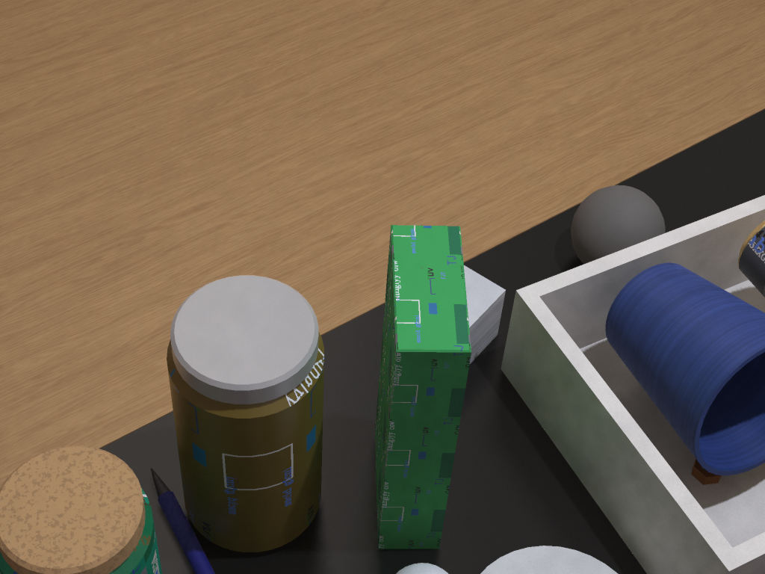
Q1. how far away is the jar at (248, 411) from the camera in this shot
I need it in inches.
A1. ~24.2 inches.

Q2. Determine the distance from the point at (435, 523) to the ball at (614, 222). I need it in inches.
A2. ~9.3 inches.

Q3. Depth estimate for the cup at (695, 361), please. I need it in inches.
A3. ~27.2 inches.

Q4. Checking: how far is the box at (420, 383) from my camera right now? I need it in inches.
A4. ~23.9 inches.

